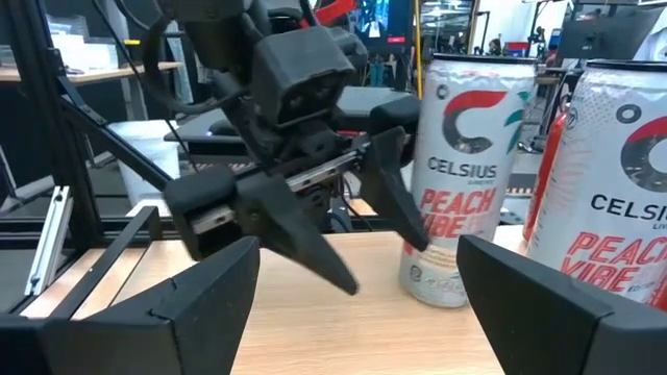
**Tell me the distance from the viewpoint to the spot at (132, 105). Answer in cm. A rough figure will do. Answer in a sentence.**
The estimated depth of the spot at (132, 105) from the camera is 327 centimetres.

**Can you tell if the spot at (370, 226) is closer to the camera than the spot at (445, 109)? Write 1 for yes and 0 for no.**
0

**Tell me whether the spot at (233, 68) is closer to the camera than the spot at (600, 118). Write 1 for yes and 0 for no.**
0

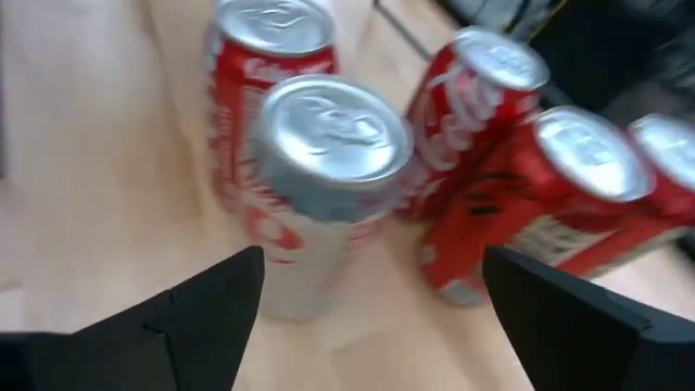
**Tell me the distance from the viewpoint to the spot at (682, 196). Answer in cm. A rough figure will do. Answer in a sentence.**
The estimated depth of the spot at (682, 196) from the camera is 16 centimetres.

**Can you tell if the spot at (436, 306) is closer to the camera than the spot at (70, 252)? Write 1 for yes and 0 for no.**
0

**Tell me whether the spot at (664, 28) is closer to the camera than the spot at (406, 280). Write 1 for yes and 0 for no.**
0

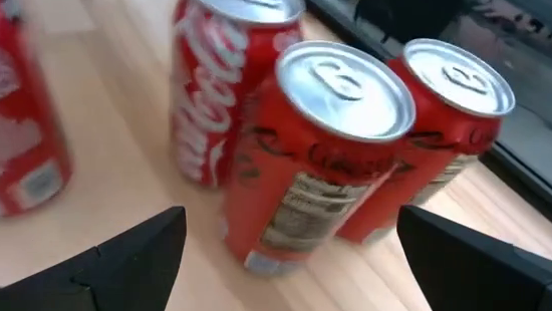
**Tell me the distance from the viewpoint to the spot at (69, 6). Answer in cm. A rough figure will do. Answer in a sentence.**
The estimated depth of the spot at (69, 6) from the camera is 31 centimetres.

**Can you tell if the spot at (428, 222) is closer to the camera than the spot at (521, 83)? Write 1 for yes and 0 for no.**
1

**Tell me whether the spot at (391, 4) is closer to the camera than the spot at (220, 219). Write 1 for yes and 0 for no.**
0

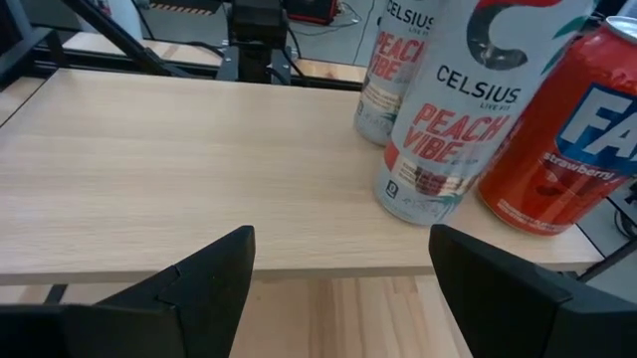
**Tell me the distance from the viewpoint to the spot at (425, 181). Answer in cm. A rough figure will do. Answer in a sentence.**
The estimated depth of the spot at (425, 181) from the camera is 18 centimetres.

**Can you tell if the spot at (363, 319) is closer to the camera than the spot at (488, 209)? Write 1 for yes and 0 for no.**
0

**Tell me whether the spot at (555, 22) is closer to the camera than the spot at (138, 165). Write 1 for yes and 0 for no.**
1

